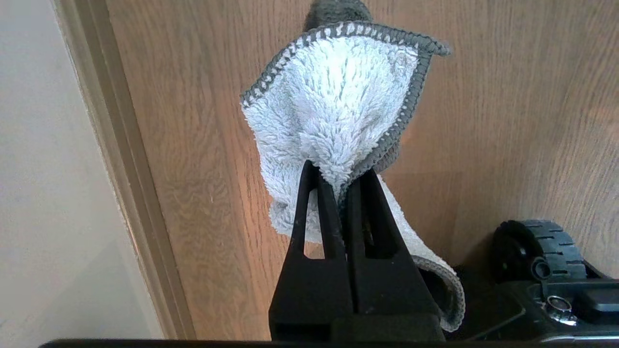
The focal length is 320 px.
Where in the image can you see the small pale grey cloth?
[333, 96]

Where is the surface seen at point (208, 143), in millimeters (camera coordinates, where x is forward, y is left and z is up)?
(483, 156, 55)

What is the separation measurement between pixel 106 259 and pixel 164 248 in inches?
5.01

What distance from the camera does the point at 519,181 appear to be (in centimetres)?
51.6

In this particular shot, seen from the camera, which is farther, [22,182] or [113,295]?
[113,295]

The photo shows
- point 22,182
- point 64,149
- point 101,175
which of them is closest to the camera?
point 22,182

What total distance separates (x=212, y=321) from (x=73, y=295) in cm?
33.6

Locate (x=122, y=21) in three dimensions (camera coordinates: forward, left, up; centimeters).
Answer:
(40.6, 24.5, 20.5)

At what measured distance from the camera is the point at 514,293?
38.7cm

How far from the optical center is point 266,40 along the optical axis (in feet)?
1.396

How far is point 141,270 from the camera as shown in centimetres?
48.8

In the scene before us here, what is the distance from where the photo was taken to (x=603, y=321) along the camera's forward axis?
0.349m

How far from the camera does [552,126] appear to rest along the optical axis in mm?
478

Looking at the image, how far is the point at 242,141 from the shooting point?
48.4 cm

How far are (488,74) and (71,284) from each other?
0.600 meters

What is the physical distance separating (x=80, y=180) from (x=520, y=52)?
1.953 feet

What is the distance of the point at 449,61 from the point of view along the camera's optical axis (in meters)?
0.440

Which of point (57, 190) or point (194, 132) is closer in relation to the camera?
point (57, 190)
